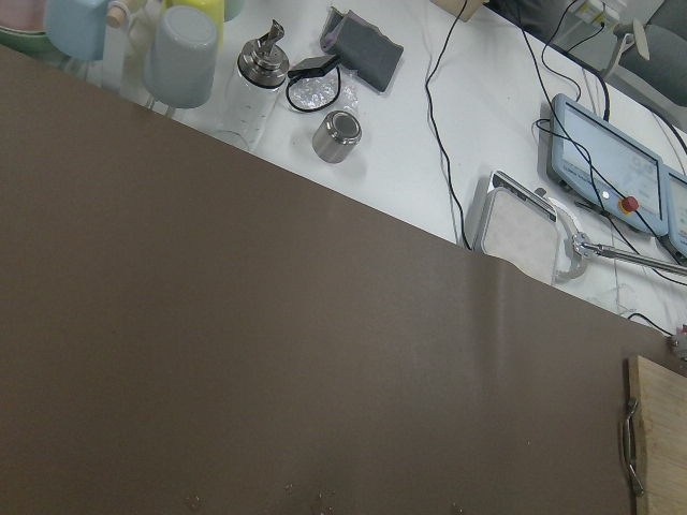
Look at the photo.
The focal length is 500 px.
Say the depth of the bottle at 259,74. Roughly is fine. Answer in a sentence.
I'd estimate 506 millimetres.

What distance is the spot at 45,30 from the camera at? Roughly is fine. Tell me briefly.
500 millimetres from the camera.

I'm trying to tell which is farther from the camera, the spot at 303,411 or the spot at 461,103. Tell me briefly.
The spot at 461,103, by depth.

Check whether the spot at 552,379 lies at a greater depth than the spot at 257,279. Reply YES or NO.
YES

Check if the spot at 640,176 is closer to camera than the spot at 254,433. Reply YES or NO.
NO

